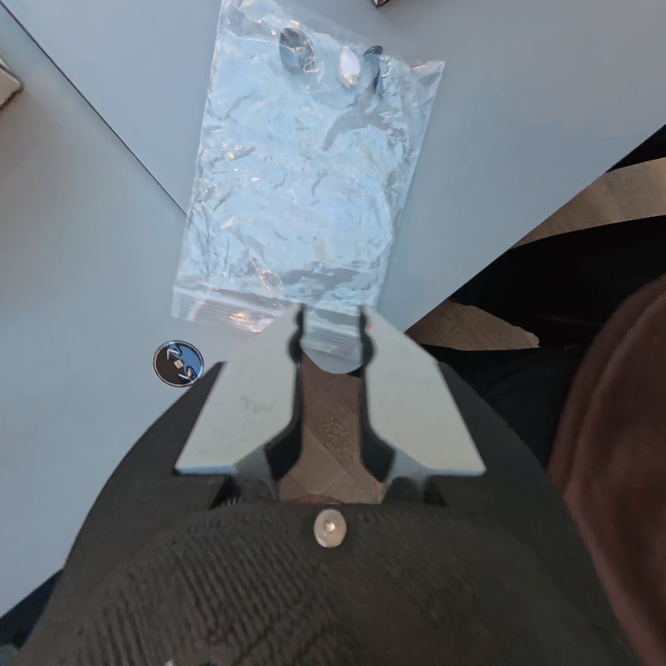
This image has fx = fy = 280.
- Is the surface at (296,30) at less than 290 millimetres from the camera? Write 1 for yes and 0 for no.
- 1
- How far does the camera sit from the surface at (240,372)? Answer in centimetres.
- It's 9.0 centimetres away.
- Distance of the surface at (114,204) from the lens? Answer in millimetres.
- 179 millimetres or so.
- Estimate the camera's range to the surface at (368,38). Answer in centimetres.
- 17.0 centimetres.
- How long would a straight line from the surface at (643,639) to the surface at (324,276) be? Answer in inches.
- Around 12.0 inches, point to point.
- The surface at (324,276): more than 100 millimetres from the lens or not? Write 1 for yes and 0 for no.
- 1
